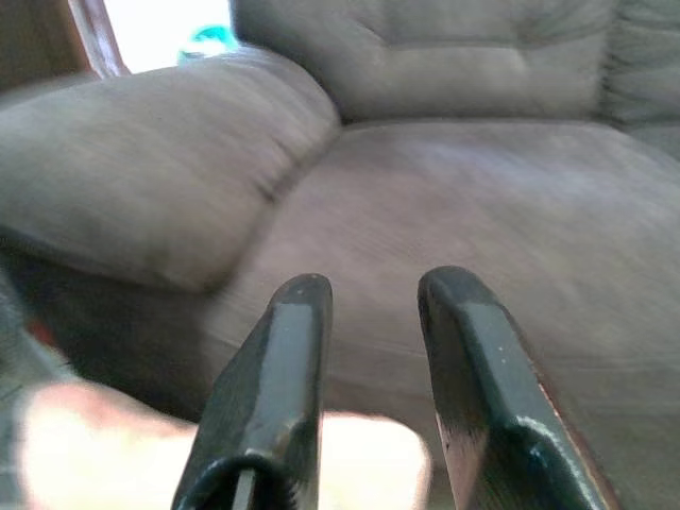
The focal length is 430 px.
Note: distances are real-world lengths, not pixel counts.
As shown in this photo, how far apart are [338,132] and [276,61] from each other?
157 mm

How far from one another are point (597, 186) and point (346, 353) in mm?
314

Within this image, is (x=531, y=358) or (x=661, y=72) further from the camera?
(x=661, y=72)

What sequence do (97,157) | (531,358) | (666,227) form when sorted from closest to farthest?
(531,358) < (97,157) < (666,227)

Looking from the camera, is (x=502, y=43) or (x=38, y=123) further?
(x=502, y=43)

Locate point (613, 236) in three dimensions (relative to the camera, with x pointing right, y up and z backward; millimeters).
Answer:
(247, 8, -382)

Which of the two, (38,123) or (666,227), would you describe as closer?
(38,123)

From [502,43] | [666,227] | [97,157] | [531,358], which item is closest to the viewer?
[531,358]

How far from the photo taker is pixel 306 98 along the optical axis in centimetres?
67.4

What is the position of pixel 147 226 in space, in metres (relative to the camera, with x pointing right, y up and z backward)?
(-0.147, 0.014, -0.325)

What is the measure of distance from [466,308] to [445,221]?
34.7cm

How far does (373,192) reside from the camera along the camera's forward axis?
0.460m

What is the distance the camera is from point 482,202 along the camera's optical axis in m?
0.425

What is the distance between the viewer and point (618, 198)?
1.390 feet

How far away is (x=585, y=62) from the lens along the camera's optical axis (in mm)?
735

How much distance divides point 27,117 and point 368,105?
1.739 feet

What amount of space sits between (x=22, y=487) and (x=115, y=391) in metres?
0.104

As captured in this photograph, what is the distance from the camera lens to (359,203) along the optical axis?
1.472 ft

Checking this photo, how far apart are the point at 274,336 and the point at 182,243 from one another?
295 mm

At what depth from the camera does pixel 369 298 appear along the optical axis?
36.7cm

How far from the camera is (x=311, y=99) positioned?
2.284ft

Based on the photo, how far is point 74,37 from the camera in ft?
3.716

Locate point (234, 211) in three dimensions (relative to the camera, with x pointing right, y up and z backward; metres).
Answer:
(-0.094, 0.030, -0.384)
